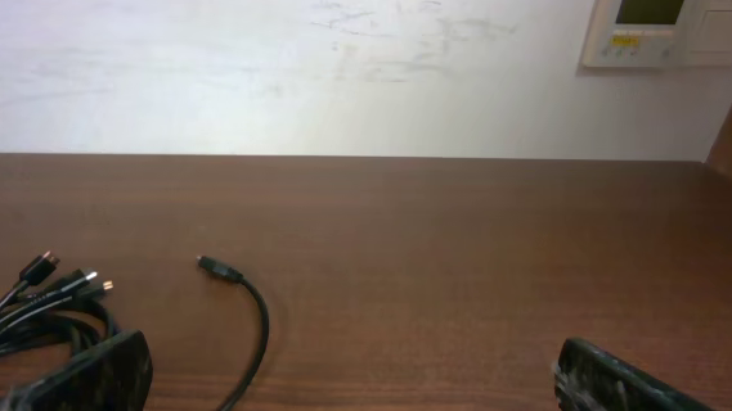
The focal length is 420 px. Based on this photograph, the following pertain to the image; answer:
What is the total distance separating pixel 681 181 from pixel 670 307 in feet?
1.034

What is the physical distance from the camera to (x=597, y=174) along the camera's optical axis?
60.4 centimetres

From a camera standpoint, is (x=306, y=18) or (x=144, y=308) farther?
(x=306, y=18)

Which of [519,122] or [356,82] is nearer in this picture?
[356,82]

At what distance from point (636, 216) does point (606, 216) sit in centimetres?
3.7

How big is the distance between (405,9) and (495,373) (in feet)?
1.446

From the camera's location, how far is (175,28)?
0.531 meters

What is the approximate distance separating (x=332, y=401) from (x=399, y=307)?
0.337ft

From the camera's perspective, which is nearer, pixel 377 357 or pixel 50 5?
pixel 377 357

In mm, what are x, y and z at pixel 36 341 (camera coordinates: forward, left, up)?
(300, 244, -100)

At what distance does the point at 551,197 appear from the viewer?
1.755ft

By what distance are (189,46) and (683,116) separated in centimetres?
70.8

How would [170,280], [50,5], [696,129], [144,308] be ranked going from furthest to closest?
[696,129], [50,5], [170,280], [144,308]

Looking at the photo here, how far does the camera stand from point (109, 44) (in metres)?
0.535

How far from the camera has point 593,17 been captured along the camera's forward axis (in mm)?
540

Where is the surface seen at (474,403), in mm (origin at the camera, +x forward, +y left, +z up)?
(274, -71, -131)

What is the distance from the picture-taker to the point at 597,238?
45.6 centimetres

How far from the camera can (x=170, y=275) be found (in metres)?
0.376

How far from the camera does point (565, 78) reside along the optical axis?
58.6 cm

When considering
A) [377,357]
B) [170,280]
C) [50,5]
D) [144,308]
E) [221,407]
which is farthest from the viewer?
[50,5]

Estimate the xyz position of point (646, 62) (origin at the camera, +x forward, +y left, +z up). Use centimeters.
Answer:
(57.0, -37.9, 19.4)

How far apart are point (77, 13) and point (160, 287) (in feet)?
1.298

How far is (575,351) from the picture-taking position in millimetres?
90
